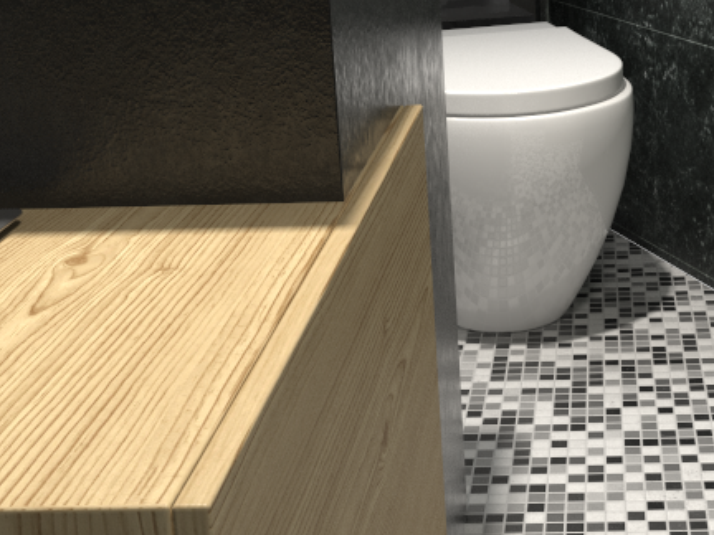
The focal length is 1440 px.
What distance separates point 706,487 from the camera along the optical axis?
87.5 inches

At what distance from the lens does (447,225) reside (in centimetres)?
202

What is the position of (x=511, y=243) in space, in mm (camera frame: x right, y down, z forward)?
(284, -43, 2656)

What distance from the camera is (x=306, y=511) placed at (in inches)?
38.7

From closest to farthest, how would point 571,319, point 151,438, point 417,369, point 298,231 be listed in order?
point 151,438 < point 298,231 < point 417,369 < point 571,319

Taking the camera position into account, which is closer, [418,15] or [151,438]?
[151,438]

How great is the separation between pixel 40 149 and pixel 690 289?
78.9 inches

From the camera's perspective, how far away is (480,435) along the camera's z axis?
2467mm

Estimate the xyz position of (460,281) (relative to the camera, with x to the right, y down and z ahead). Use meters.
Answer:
(0.20, 0.03, 2.77)

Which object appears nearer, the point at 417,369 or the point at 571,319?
the point at 417,369

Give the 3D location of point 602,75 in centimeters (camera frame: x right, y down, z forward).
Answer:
(45, -35, 259)

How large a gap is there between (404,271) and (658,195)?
1.86 metres

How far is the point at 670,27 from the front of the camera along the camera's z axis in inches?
118

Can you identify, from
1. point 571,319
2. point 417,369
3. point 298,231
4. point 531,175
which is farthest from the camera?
point 571,319

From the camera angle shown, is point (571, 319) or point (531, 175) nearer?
point (531, 175)

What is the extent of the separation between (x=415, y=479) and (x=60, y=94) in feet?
1.75

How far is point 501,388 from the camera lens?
2.63m

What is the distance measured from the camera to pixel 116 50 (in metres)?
1.24

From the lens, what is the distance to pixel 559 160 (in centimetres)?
255

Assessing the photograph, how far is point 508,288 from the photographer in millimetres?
2749

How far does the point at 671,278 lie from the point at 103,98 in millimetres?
2059

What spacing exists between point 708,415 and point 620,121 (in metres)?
0.56

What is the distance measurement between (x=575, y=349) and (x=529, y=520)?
65cm
